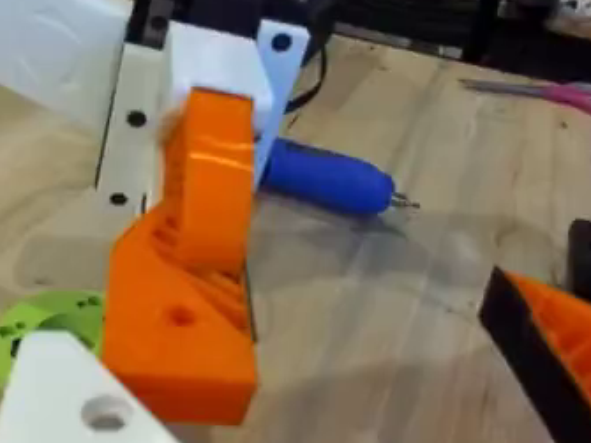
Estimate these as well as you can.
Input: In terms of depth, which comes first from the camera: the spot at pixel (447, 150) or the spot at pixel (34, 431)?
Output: The closer one is the spot at pixel (34, 431).
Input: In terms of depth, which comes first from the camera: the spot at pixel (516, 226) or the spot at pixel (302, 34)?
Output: The closer one is the spot at pixel (302, 34).
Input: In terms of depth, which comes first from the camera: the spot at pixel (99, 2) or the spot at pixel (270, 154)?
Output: The closer one is the spot at pixel (99, 2).
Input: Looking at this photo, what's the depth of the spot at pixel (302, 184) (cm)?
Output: The camera is 55.0 cm from the spot at pixel (302, 184).
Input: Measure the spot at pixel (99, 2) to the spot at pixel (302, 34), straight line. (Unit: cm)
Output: Approximately 8.3 cm.
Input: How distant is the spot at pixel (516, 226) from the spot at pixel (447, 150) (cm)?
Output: Around 13.9 cm, point to point.
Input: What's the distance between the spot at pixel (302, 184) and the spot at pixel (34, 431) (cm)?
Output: Roughly 45.9 cm in a straight line.
